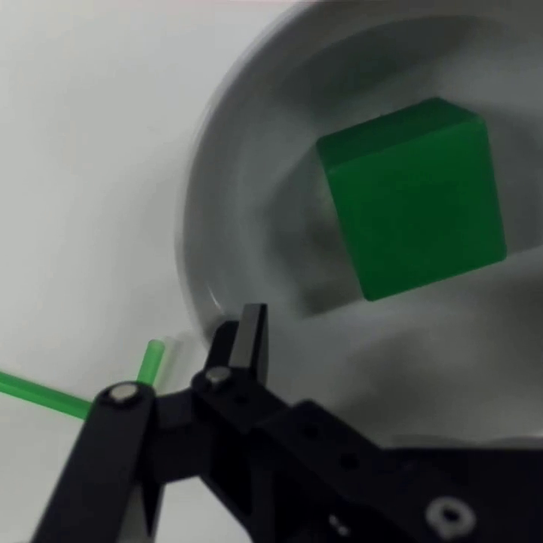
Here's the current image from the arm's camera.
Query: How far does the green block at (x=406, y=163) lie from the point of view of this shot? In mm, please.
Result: Roughly 164 mm from the viewpoint.
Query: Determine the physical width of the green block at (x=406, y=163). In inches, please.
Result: Probably around 2.0 in.
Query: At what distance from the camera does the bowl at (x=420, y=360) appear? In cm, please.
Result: Its depth is about 22.3 cm.
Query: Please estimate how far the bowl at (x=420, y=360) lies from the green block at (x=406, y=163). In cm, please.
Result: 9.6 cm
